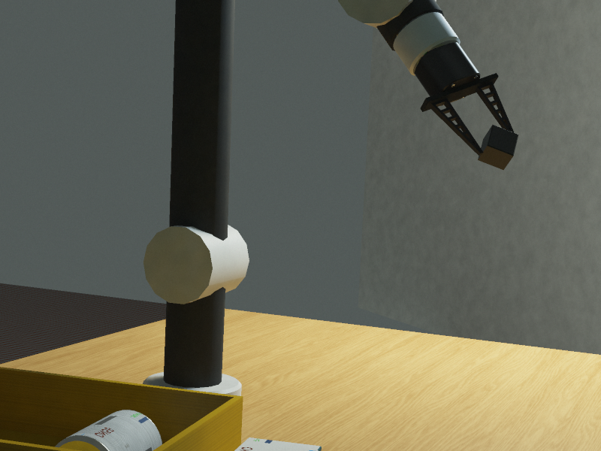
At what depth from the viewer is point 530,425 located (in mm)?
1400

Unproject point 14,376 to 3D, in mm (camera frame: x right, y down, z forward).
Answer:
(-334, 177, 1244)

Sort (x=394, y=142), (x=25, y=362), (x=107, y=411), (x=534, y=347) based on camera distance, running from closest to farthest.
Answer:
(x=107, y=411) < (x=25, y=362) < (x=534, y=347) < (x=394, y=142)

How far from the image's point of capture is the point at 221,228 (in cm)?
136.8

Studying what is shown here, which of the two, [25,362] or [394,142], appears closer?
[25,362]

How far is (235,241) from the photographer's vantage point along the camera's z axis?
140.0cm

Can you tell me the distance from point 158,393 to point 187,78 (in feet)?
1.316

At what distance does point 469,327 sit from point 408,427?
4.031m

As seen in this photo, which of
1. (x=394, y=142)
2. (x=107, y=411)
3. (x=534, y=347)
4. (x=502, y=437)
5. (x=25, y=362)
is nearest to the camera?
(x=107, y=411)

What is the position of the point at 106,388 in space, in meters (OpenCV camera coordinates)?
(-0.221, 0.186, 1.211)

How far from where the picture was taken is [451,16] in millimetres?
5474

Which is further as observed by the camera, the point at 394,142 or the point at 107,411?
the point at 394,142

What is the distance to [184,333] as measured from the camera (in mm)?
1363

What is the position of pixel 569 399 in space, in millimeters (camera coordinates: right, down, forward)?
(393, 254, 1552)

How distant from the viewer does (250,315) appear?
2132mm

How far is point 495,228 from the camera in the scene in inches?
202.12

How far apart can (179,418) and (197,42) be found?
46.7 centimetres

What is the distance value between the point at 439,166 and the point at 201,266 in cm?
432.9

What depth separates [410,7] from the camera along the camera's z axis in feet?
4.144

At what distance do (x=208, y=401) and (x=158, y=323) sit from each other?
0.832 m

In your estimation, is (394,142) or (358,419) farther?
(394,142)

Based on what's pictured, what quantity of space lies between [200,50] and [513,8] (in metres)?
3.939

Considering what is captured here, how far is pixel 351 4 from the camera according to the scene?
1.281 meters
